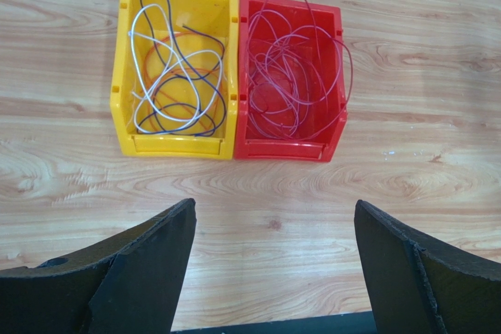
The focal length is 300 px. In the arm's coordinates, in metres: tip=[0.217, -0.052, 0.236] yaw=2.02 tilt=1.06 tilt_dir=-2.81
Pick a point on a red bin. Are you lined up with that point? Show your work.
Red bin: pixel (282, 150)
Where the gripper would land if lowered vertically: (236, 216)
Offset right in the image ≈ 0.048 m
Offset up in the image ≈ 0.078 m
Image right, in the arm's axes = (cos(yaw), sin(yaw)) = (cos(2.02), sin(2.02)) = (-0.434, 0.901)
Image up, in the arm's axes = (-sin(yaw), cos(yaw)) = (-0.901, -0.434)
Move = offset right × image right + offset up × image up = 0.048 × (-0.434, 0.901) + 0.078 × (-0.901, -0.434) = (-0.091, 0.009) m
New position = tip + move = (0.217, -0.052) + (-0.091, 0.009) = (0.126, -0.043) m
Length of the move = √((-0.091)² + 0.009²) = 0.091 m
Lined up (within 0.02 m)? 0.091 ≥ 0.02, so no
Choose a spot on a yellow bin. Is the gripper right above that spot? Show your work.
Yellow bin: pixel (174, 146)
Where the gripper would land if lowered vertically: (236, 216)
Offset right in the image ≈ -0.073 m
Offset up in the image ≈ 0.074 m
Image right, in the arm's axes = (cos(yaw), sin(yaw)) = (cos(2.02), sin(2.02)) = (-0.434, 0.901)
Image up, in the arm's axes = (-sin(yaw), cos(yaw)) = (-0.901, -0.434)
Move = offset right × image right + offset up × image up = -0.073 × (-0.434, 0.901) + 0.074 × (-0.901, -0.434) = (-0.035, -0.098) m
New position = tip + move = (0.217, -0.052) + (-0.035, -0.098) = (0.182, -0.150) m
Length of the move = √((-0.035)² + (-0.098)²) = 0.104 m
Lined up (within 0.02 m)? 0.104 ≥ 0.02, so no
